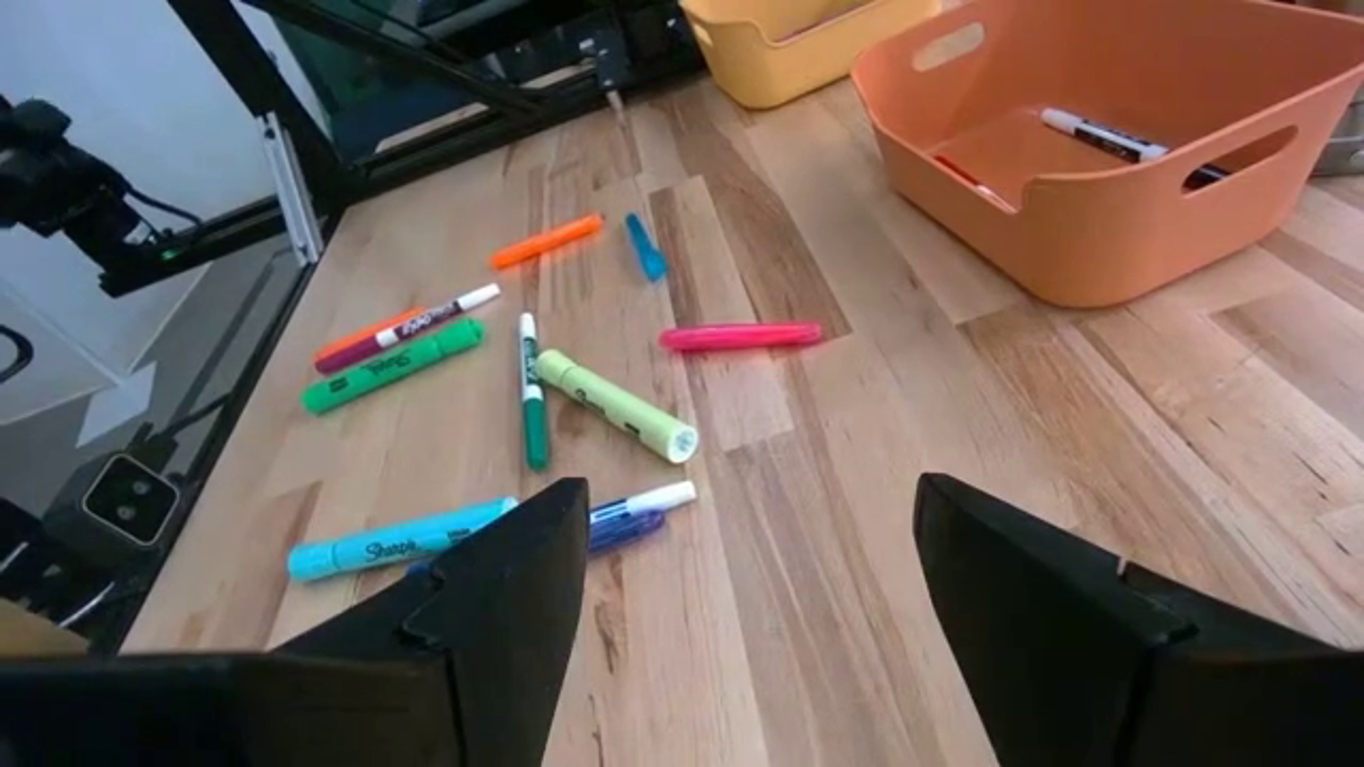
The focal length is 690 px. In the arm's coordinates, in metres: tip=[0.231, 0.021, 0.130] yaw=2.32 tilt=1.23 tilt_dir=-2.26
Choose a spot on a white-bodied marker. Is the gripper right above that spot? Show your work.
White-bodied marker: pixel (1098, 137)
Spot straight below the gripper: below the picture
Offset right in the picture ≈ 0.182 m
Offset up in the picture ≈ 0.317 m
Picture right, in the arm's axes = (cos(yaw), sin(yaw)) = (cos(2.32), sin(2.32)) = (-0.681, 0.732)
Picture up, in the arm's axes = (-sin(yaw), cos(yaw)) = (-0.732, -0.681)
Move = offset right × picture right + offset up × picture up = 0.182 × (-0.681, 0.732) + 0.317 × (-0.732, -0.681) = (-0.356, -0.083) m
Target = tip + move = (0.231, 0.021) + (-0.356, -0.083) = (-0.125, -0.062) m
Length of the move = √((-0.356)² + (-0.083)²) = 0.366 m
Lined up (within 0.02 m)? 0.366 ≥ 0.02, so no
